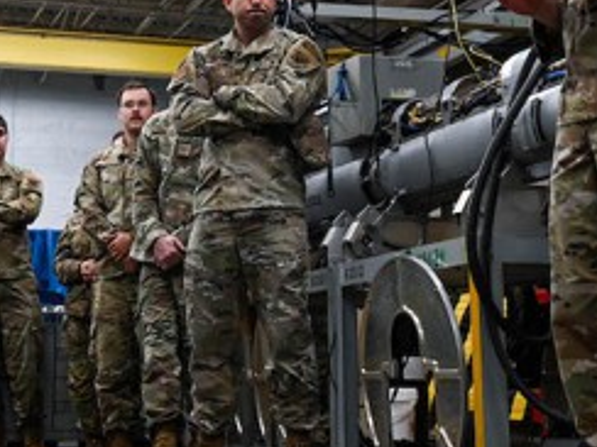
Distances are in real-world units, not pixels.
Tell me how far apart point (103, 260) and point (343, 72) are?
6.45 ft

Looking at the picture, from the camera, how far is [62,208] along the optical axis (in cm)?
1472

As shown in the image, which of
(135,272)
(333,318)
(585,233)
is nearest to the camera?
(585,233)

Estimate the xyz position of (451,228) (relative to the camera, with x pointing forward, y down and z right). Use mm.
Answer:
(4554, 14, 528)

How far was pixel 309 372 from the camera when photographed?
3.93 metres

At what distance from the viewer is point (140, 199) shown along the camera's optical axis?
517cm

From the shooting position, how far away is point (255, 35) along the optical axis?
13.8 feet

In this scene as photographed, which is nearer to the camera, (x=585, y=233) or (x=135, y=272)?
(x=585, y=233)

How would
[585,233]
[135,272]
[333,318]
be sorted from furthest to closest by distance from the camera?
[135,272], [333,318], [585,233]

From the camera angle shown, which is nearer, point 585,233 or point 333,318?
point 585,233

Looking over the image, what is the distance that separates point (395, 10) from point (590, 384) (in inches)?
125

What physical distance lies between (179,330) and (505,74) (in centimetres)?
176

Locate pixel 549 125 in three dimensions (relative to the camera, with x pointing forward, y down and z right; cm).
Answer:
(341, -26, 65)

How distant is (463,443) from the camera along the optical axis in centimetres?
348

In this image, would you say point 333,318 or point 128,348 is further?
point 128,348

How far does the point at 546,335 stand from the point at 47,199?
1141 centimetres

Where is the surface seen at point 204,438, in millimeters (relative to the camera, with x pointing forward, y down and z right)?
(4047, 666, -297)

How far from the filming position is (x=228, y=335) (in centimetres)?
411

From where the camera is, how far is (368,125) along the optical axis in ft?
15.1

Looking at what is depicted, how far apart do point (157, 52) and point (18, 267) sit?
7.82 meters

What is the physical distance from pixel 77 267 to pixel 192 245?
2839 mm

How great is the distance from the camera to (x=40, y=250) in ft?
41.2

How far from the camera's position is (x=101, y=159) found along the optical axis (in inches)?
272
